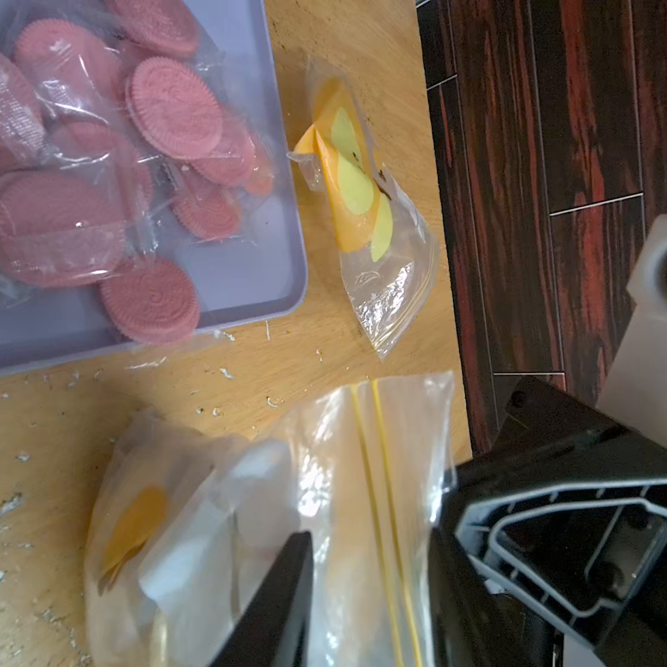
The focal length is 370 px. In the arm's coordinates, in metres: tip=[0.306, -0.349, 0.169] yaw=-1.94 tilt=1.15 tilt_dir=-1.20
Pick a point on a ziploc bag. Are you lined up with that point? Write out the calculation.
Ziploc bag: at (390, 248)
Where the gripper would land if it went straight down: (335, 543)
Offset right in the image: about 0.179 m
Offset up in the image: about 0.161 m
Image right, in the arm's axes = (cos(yaw), sin(yaw)) = (cos(-1.94), sin(-1.94)) = (-0.361, -0.933)
Image up, in the arm's axes = (-sin(yaw), cos(yaw)) = (0.933, -0.361)
Move = offset right * image right + offset up * image up = 0.179 * (-0.361, -0.933) + 0.161 * (0.933, -0.361) = (0.086, -0.225) m
Target = tip + move = (0.306, -0.349) + (0.086, -0.225) = (0.392, -0.574) m
Distance to move = sqrt(0.086^2 + (-0.225)^2) = 0.241 m
Lined up (within 0.02 m)? 0.241 >= 0.02, so no
